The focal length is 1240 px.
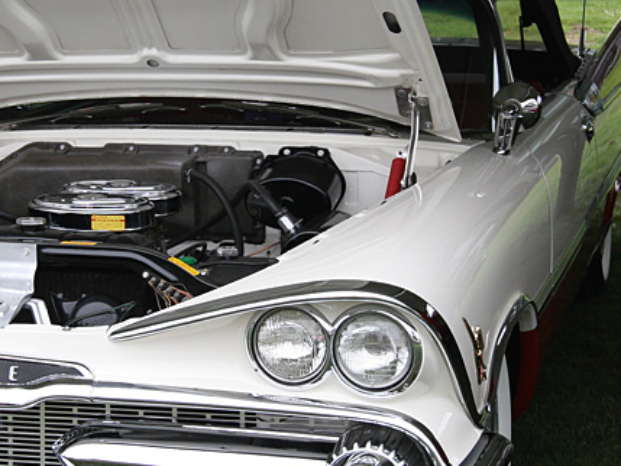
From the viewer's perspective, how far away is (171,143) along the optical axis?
3605 millimetres

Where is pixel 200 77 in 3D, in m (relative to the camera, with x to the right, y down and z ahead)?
(-0.31, -0.44, 3.49)

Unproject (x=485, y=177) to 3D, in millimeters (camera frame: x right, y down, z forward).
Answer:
(416, -135, 3021)

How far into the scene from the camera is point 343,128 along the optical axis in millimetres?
3606

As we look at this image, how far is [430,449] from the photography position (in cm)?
223

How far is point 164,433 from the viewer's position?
2255 mm

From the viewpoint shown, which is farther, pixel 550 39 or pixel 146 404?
pixel 550 39

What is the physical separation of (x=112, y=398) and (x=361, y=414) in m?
0.45

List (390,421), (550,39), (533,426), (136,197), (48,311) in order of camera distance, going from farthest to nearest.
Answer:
(550,39)
(533,426)
(136,197)
(48,311)
(390,421)

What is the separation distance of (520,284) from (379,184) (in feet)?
2.20

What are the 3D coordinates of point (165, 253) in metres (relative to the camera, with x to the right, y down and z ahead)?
(-0.33, 0.05, 2.79)

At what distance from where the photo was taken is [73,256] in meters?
2.68

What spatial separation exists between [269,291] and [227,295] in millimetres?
81

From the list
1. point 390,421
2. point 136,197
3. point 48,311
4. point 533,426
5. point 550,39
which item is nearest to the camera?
point 390,421

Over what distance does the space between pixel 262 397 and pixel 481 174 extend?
1.03 meters

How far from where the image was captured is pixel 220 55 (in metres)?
3.38

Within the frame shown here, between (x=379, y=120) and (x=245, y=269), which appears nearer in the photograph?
(x=245, y=269)

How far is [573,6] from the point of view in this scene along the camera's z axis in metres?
12.7

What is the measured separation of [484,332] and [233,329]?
20.5 inches

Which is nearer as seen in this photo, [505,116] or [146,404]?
[146,404]

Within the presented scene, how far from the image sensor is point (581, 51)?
509cm

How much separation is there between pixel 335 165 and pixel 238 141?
347 millimetres

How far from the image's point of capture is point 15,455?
2.30 meters
